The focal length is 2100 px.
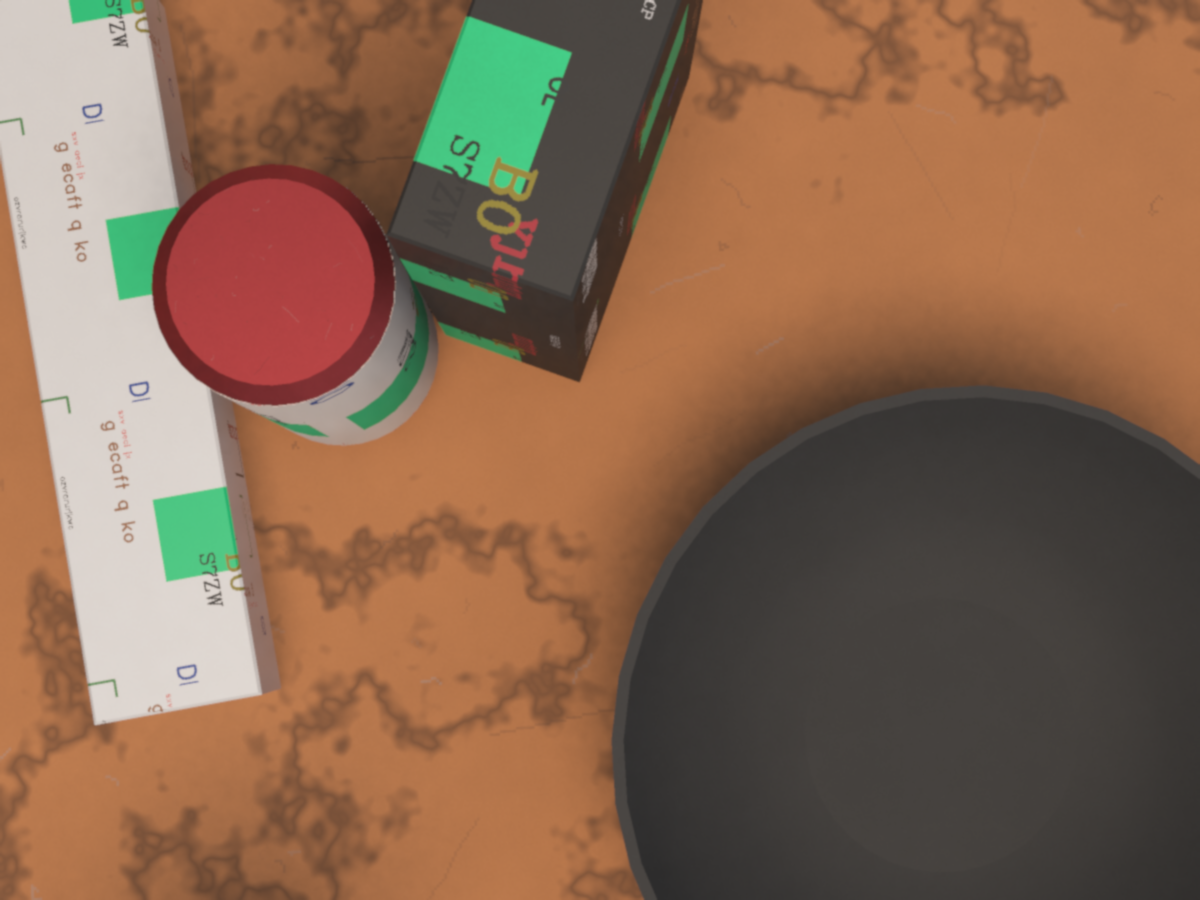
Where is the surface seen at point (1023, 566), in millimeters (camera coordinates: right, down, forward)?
(116, 32, 574)

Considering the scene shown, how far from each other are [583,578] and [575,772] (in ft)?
0.175

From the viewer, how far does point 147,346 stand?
1.807ft

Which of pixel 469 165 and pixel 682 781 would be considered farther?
pixel 682 781

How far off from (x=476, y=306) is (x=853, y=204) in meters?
0.146

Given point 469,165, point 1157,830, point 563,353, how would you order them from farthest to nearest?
point 1157,830, point 563,353, point 469,165

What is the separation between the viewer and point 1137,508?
54.9cm

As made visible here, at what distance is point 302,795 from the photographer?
57.8 cm

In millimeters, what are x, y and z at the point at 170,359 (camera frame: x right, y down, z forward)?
(-113, -24, 551)

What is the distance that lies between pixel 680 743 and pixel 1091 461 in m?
0.130

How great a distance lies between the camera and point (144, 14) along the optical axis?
21.94 inches

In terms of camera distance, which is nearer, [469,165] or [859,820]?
[469,165]

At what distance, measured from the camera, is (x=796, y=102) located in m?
0.591

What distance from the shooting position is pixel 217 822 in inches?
22.72

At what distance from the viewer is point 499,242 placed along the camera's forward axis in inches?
16.50

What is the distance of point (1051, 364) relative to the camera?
1.922 feet

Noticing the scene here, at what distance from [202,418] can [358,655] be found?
3.19 inches

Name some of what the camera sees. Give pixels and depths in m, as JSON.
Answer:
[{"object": "box", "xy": [541, 169], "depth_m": 0.420}]
